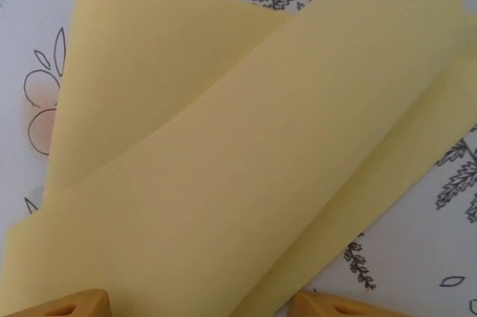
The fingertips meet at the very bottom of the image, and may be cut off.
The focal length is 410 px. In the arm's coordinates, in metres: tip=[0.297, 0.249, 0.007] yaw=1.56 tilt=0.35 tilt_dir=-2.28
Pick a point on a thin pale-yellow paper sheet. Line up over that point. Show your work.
Thin pale-yellow paper sheet: pixel (196, 200)
Going straight down, the gripper lands at: (205, 310)
Gap right in the picture: about -0.001 m
Gap up in the picture: about 0.027 m
Picture right, in the arm's axes = (cos(yaw), sin(yaw)) = (cos(1.56), sin(1.56)) = (0.011, 1.000)
Picture up, in the arm's axes = (-sin(yaw), cos(yaw)) = (-1.000, 0.011)
Move = gap right * picture right + gap up * picture up = -0.001 * (0.011, 1.000) + 0.027 * (-1.000, 0.011) = (-0.027, -0.001) m
Target = tip + move = (0.297, 0.249) + (-0.027, -0.001) = (0.270, 0.248) m
Distance to move = sqrt((-0.027)^2 + (-0.001)^2) = 0.027 m
Already lined up (within 0.02 m)? 0.027 >= 0.02, so no
